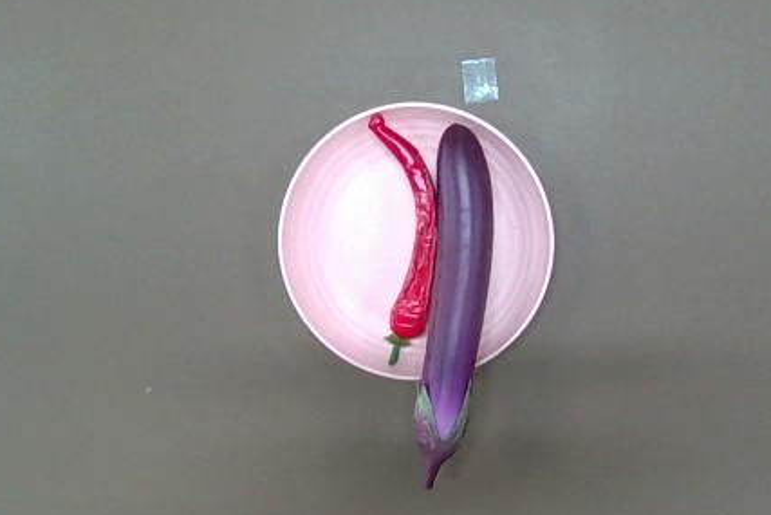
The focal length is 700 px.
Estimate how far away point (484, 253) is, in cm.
46.4
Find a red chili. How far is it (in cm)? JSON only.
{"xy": [410, 311], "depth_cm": 50.0}
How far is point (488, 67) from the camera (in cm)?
50.1
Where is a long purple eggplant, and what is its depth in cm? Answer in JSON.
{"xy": [463, 170], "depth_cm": 46.0}
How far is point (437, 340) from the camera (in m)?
0.47
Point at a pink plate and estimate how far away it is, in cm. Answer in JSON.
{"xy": [345, 215], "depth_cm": 51.1}
